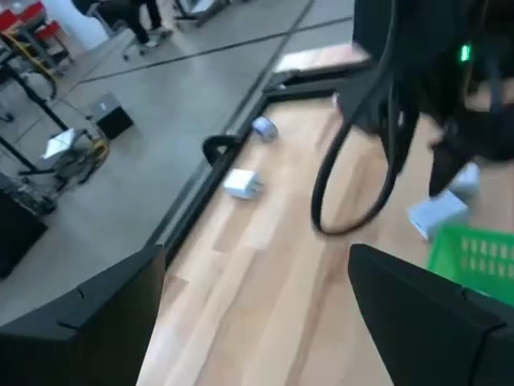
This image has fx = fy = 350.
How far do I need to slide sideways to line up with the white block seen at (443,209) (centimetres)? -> 21.6 cm to the right
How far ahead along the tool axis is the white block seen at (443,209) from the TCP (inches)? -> Around 9.4 in
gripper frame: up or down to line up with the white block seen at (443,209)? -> Down
